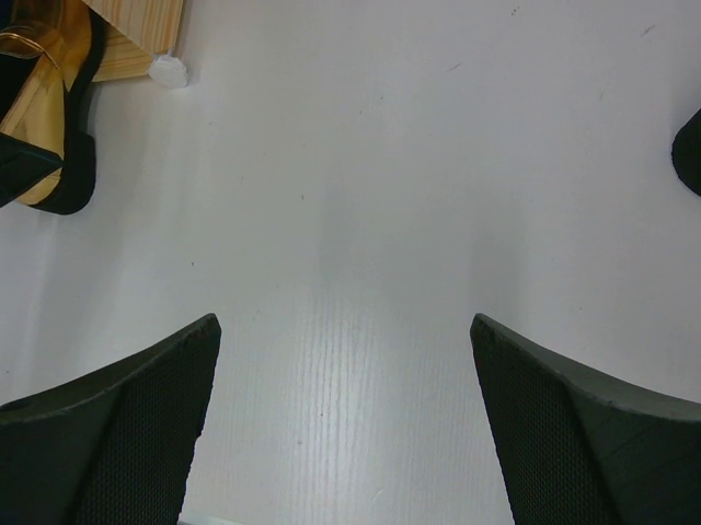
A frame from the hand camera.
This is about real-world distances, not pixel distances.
Straight-line distance, point (45,258) to point (186,115)?
about 0.216 meters
How far back from the lens is point (45,258)?
about 0.448 meters
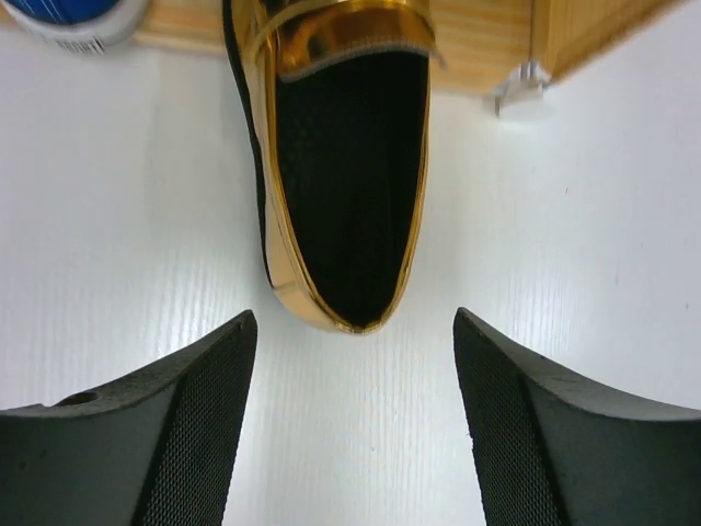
Straight-line distance, point (299,430) to point (234,336)?
about 0.160 meters
How far back from the lens is point (299,430)?
about 0.261 meters
